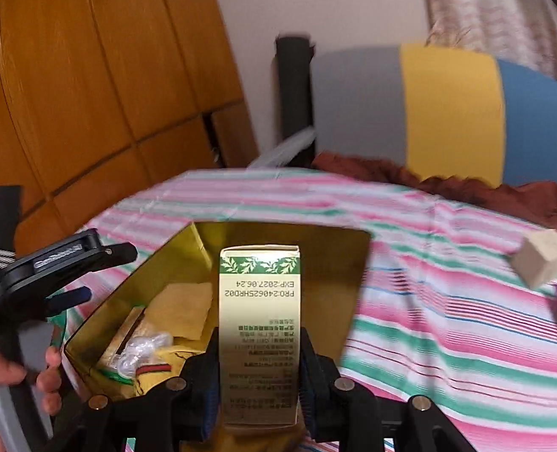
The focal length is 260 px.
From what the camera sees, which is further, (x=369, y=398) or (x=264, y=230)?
(x=264, y=230)

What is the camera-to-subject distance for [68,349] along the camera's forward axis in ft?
0.66

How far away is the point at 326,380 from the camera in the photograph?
0.255ft

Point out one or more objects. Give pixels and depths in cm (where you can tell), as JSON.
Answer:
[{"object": "green leaf band", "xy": [258, 264]}, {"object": "grey-yellow-blue panel", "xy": [447, 112], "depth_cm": 70.8}, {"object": "small pale cube", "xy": [540, 261]}, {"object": "tin", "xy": [332, 274], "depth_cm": 30.4}, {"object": "brown cloth", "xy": [477, 189], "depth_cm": 37.9}]

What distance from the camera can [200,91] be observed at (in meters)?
1.10

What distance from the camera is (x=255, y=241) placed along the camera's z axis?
1.186 feet

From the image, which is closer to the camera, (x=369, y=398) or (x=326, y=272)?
(x=369, y=398)

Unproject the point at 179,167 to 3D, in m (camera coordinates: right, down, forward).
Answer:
(-0.426, -0.266, 1.070)

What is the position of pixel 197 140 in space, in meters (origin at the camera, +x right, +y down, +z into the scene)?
(-0.367, -0.410, 1.140)

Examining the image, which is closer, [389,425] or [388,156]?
[389,425]

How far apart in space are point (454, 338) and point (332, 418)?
211mm

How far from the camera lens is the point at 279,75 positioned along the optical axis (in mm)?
1105

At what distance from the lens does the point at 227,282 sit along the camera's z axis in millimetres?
94

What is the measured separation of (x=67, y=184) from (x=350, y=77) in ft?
3.53

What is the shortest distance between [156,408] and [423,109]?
1.01 metres

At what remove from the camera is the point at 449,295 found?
0.785 feet

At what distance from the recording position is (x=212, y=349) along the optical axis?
0.294 feet

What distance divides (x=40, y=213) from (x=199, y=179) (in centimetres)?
53.8
